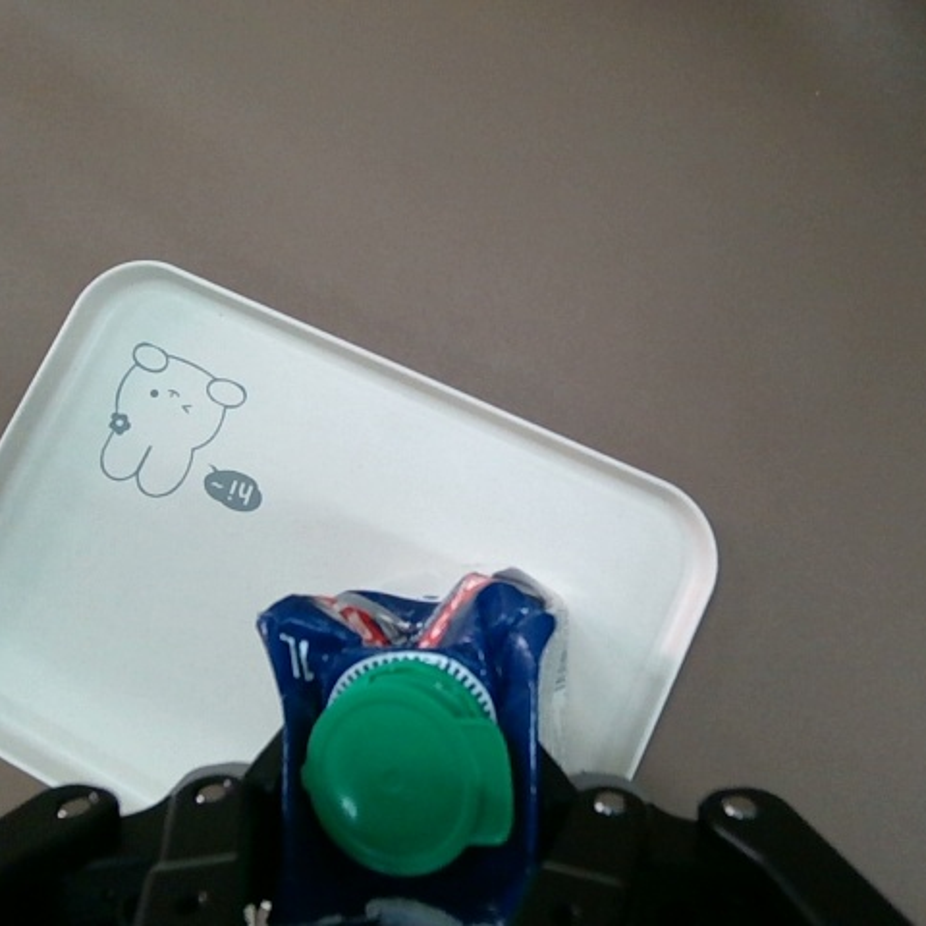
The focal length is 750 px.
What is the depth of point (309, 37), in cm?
37.2
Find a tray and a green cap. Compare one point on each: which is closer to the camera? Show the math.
Tray: pixel (78, 635), depth ≈ 32.8 cm
Green cap: pixel (408, 772), depth ≈ 11.4 cm
Depths: 11.4 < 32.8
Answer: green cap
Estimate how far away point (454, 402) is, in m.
0.33
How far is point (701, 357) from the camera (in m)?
0.33
